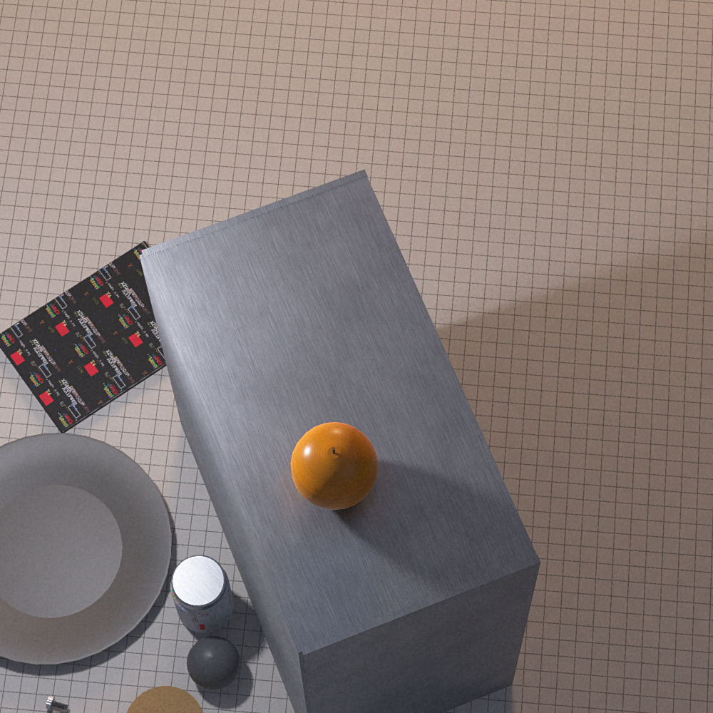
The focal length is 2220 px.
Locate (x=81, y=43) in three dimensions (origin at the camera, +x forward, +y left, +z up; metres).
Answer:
(2.653, 0.329, 0.374)

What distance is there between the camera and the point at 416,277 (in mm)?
2534

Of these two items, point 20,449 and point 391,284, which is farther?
point 20,449

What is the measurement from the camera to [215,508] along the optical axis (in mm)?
2397

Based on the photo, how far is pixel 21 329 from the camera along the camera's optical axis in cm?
250.6

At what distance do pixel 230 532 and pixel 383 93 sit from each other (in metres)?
0.624

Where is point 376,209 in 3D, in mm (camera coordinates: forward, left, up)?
(2060, -18, 137)

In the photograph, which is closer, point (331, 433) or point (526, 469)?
point (331, 433)

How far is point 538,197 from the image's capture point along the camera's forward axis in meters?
2.571

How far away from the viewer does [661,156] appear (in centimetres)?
258.8

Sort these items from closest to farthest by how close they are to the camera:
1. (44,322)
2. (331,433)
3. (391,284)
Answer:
(331,433)
(391,284)
(44,322)

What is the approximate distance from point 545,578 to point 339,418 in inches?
19.92

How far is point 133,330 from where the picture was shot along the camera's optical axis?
8.215 ft

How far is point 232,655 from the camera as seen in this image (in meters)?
2.324

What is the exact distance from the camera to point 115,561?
7.903ft

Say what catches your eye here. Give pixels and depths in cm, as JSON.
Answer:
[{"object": "bolt", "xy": [55, 704], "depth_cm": 234.5}, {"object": "jar", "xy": [202, 594], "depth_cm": 229.2}]

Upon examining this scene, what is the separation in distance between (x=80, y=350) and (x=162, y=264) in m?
0.479

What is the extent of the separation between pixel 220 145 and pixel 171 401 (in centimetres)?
32.5
